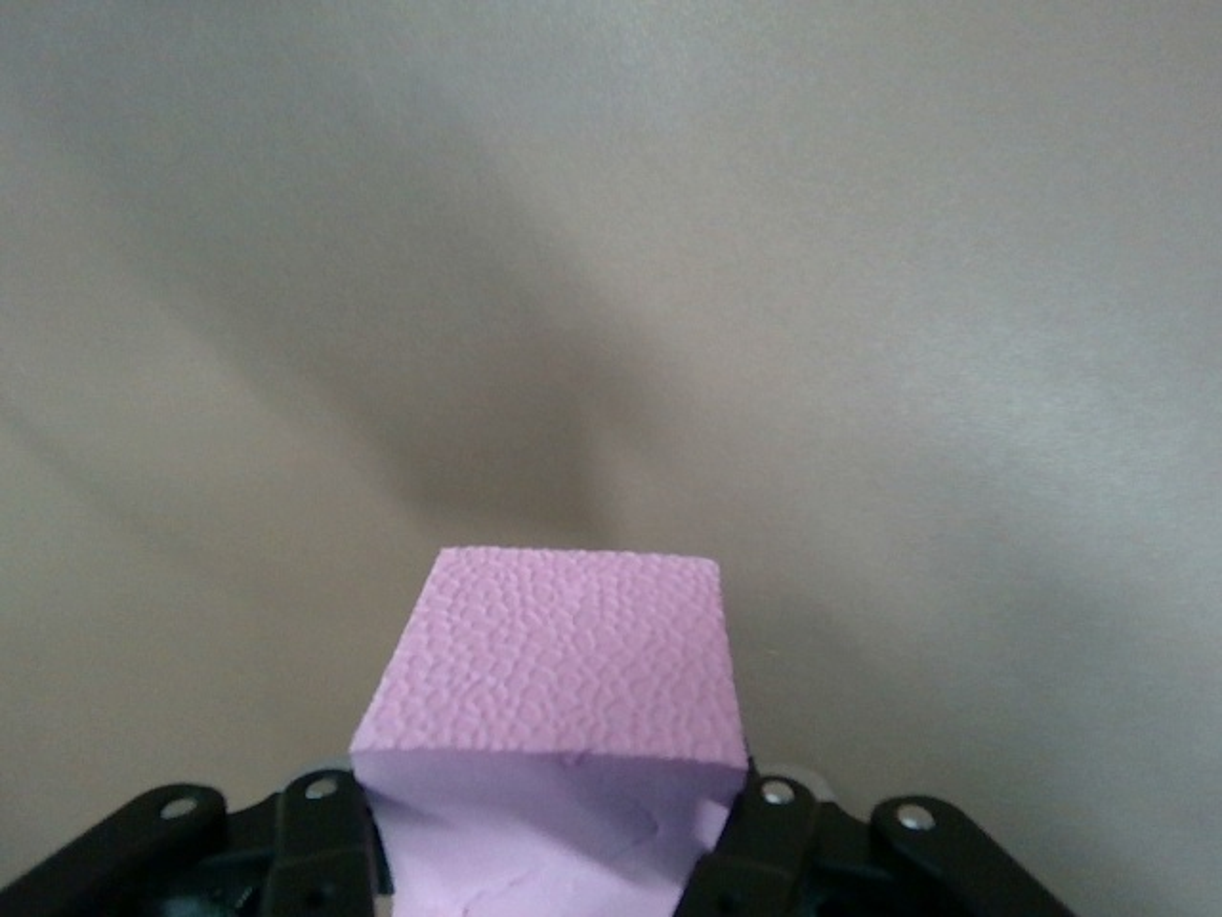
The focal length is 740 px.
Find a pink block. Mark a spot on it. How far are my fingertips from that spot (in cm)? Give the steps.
Where the fingertips would meet: pixel (570, 746), depth ≈ 16.4 cm
Pink block: pixel (548, 753), depth ≈ 10.7 cm
Forward = object depth - fingertip depth = 10.7 - 16.4 = -5.7 cm
Right of the fingertips ≈ 0.0 cm
Down from the fingertips ≈ -2.0 cm
Total distance = √(forward² + right² + down²) = √((-5.7)² + 0.0² + (-2.0)²) = 6.0 cm
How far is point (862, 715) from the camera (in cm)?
27.3
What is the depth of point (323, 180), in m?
0.24
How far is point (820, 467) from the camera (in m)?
0.25
